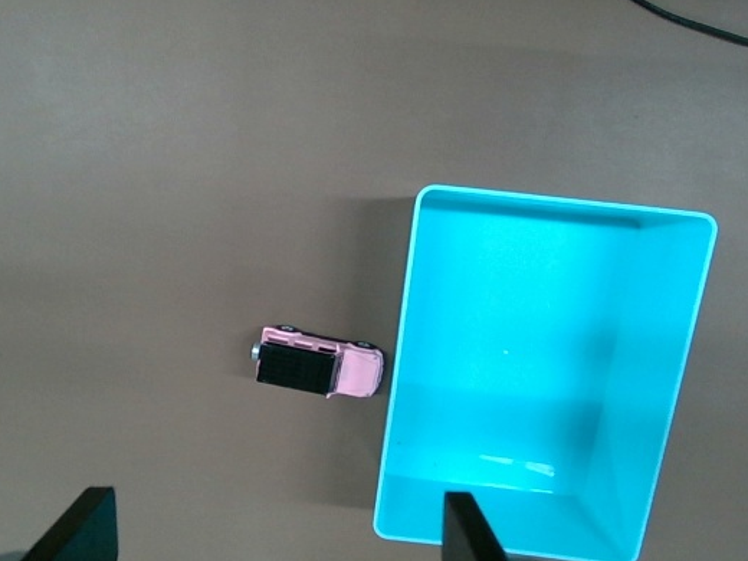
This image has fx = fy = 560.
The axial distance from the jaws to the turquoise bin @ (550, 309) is 36.8 cm.
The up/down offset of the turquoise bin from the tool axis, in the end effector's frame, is 0.6 cm up.
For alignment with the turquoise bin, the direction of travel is right.
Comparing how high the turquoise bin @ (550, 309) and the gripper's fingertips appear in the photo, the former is higher.
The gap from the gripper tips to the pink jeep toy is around 34.5 cm.
